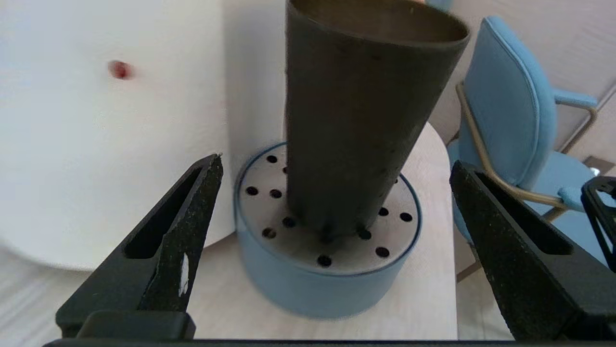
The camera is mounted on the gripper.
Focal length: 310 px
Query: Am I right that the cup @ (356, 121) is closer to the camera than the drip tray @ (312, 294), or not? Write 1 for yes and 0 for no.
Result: 1
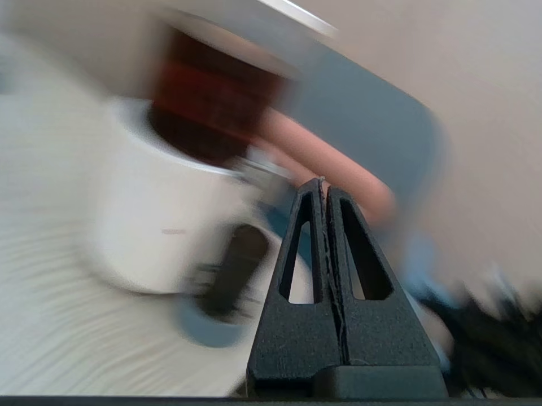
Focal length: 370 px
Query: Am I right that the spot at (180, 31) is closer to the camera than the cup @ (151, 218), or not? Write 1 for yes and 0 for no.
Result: 1
